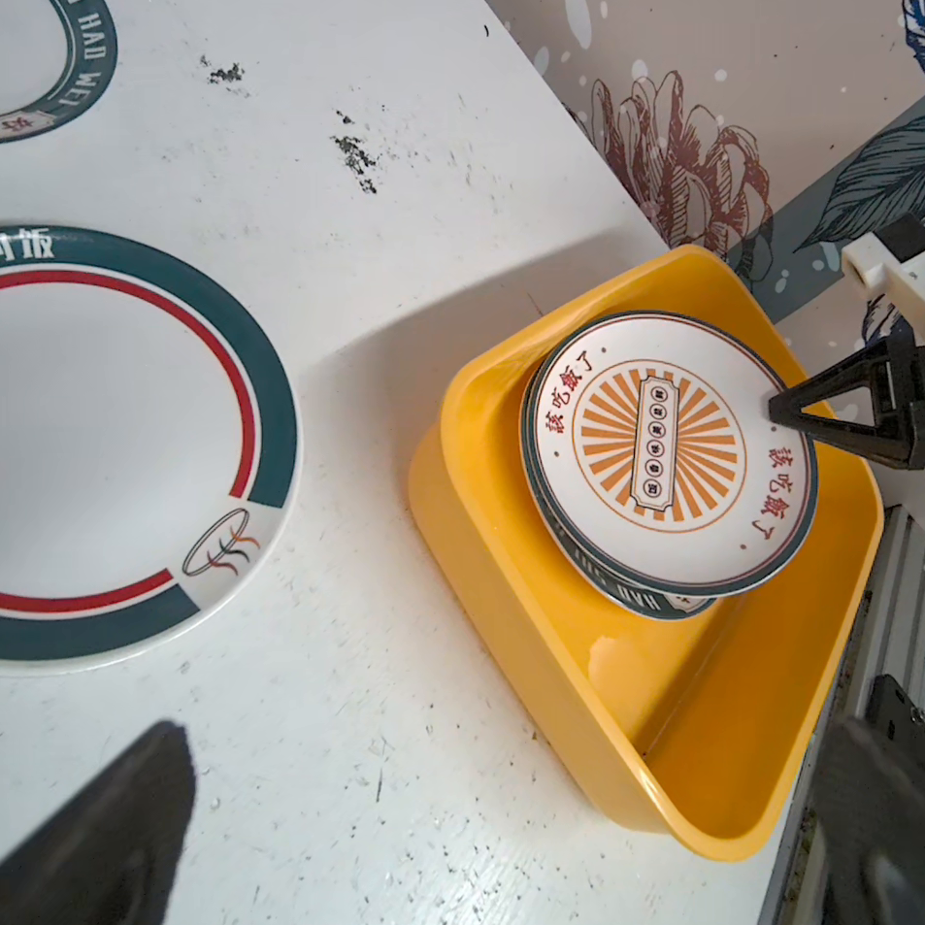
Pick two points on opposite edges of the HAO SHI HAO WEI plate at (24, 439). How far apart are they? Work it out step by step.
Physical span: about 17.4 cm
Edge pixels: (24, 225), (24, 670)
Apparent span = 670 - 225 = 445 px
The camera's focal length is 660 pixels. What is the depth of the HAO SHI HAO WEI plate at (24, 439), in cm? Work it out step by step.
Depth = focal length * physical span / apparent span = 660 * 17.4 / 445 = 25.8 cm
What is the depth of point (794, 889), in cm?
38.5
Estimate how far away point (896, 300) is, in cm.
41.9
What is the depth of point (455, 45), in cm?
59.4
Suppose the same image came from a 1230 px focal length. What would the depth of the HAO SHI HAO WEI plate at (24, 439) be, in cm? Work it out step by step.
Depth = focal length * physical span / apparent span = 1230 * 17.4 / 445 = 48.1 cm
